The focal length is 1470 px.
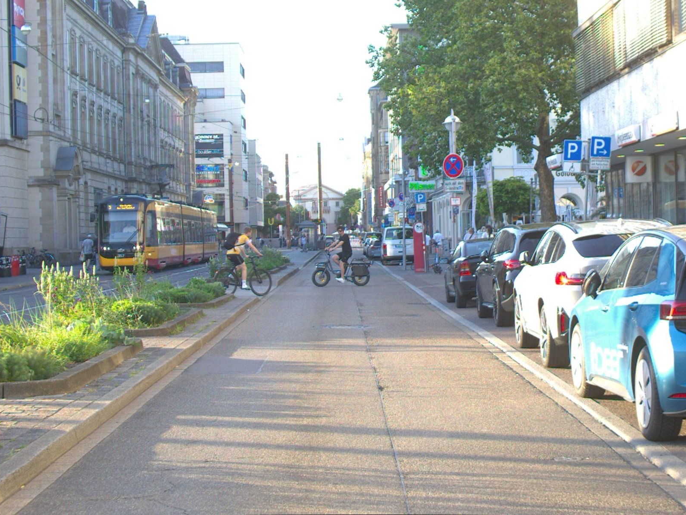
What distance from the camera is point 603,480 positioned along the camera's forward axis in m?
9.25

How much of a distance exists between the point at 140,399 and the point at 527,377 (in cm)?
445

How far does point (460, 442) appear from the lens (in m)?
10.9

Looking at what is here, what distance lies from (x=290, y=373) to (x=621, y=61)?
21497 millimetres

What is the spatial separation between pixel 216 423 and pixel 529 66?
41.0m

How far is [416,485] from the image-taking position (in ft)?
30.0

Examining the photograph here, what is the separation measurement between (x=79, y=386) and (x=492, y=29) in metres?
41.7

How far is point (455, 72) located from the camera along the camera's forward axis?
178ft

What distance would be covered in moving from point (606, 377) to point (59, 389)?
15.6 ft

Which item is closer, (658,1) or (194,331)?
(194,331)

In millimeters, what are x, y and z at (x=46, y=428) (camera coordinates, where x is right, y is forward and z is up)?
(-2210, 10979, -1260)

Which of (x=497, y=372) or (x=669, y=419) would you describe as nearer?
(x=669, y=419)

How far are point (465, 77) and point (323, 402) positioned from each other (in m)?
41.6

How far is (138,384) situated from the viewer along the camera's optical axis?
47.1ft

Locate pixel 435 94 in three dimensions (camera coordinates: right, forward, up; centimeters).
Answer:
(336, 5333, 587)

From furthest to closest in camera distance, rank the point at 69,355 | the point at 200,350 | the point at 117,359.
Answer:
1. the point at 200,350
2. the point at 117,359
3. the point at 69,355

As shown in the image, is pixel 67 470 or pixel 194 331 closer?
pixel 67 470

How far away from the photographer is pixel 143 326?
21513mm

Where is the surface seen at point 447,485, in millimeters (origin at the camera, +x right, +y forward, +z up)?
(650, 9096, -1398)

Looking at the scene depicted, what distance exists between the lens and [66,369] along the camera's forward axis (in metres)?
14.0

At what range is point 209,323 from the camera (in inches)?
962

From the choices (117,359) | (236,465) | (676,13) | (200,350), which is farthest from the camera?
(676,13)

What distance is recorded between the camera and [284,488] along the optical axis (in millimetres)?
8929
